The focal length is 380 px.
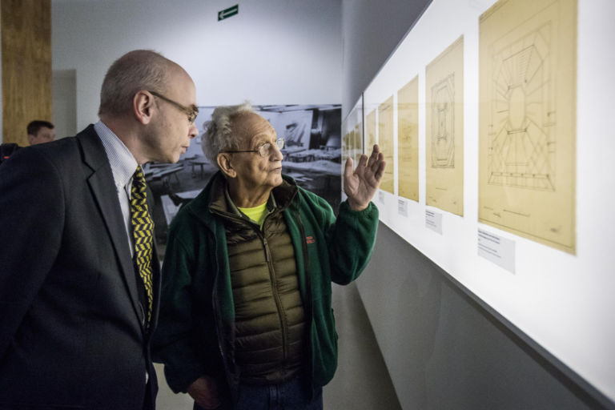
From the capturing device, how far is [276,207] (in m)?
1.65

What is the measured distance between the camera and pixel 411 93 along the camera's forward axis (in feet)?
6.39

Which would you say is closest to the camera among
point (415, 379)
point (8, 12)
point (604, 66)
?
point (604, 66)

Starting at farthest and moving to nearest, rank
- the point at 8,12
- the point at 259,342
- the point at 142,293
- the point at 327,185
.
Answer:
the point at 327,185
the point at 8,12
the point at 259,342
the point at 142,293

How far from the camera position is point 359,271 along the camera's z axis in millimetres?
1730

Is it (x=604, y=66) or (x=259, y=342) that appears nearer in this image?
(x=604, y=66)

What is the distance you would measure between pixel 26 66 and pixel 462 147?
560 centimetres

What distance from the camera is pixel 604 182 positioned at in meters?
0.65

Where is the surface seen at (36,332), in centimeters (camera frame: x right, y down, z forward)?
(-72, 34, 102)

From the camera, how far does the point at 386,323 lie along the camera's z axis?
2930 millimetres

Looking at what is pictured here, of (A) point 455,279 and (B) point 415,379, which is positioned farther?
(B) point 415,379

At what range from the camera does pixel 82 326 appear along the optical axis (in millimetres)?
1055

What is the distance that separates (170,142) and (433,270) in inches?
50.1

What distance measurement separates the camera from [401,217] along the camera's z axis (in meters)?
2.29

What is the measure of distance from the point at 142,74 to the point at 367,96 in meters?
2.37

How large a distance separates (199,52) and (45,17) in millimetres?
2456

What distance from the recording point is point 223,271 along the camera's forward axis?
1486mm

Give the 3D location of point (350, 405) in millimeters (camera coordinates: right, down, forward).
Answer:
(306, 1435, 2736)

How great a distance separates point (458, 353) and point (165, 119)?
1.39 metres

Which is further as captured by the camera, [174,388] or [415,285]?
[415,285]

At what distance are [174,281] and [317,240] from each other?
61 centimetres

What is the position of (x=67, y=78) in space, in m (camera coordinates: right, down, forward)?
(-4.74, -2.49, 7.55)

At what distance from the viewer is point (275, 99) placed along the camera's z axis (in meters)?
6.88
